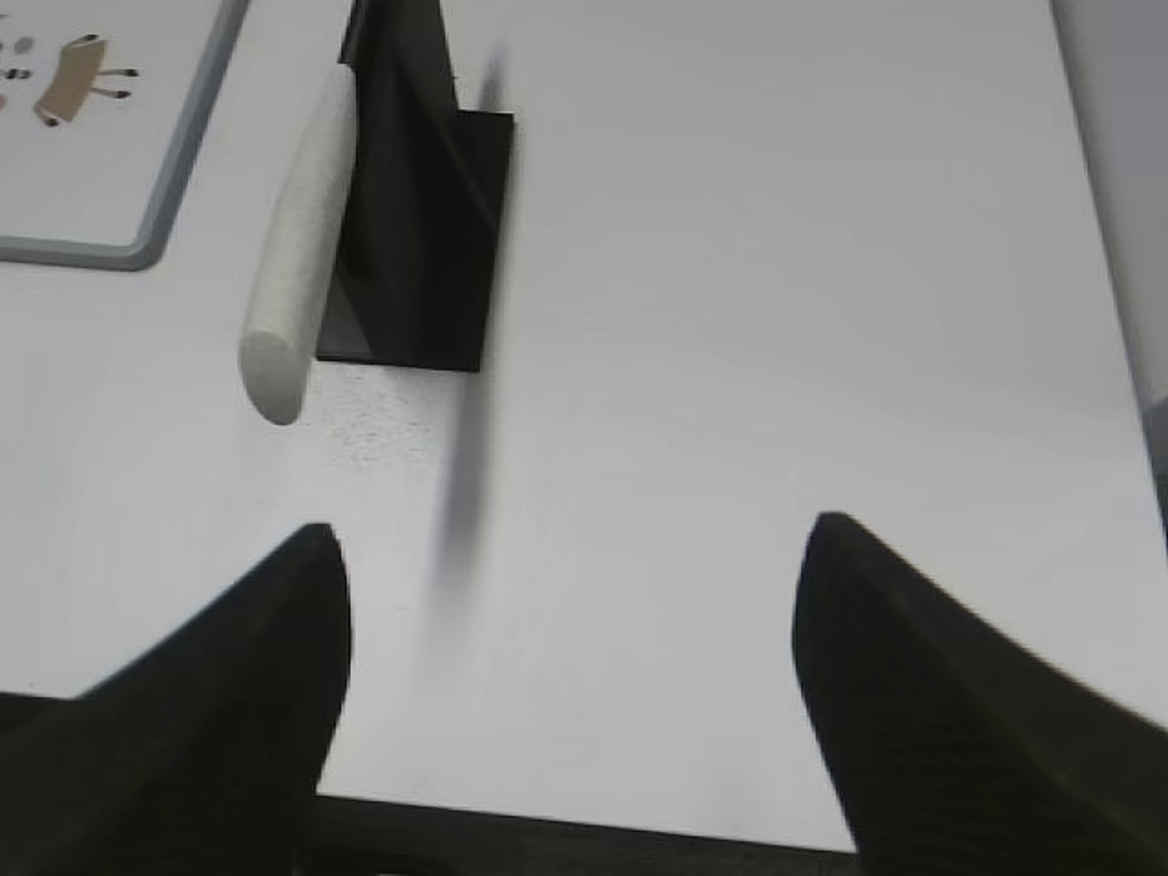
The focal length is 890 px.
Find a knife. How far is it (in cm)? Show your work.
Pixel: (300, 238)
Opposite edges: (268, 235), (335, 250)
Size in the image = sqrt((335 - 268)**2 + (250 - 235)**2) = 69 px
Actual size ~ 2.1 cm
Depth = focal length * actual size / size in the image = 890 * 2.1 / 69 = 27.1 cm
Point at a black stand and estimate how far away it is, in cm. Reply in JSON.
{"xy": [429, 238], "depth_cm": 42.3}
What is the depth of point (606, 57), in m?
0.509
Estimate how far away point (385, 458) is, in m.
0.405
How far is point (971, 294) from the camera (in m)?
0.443
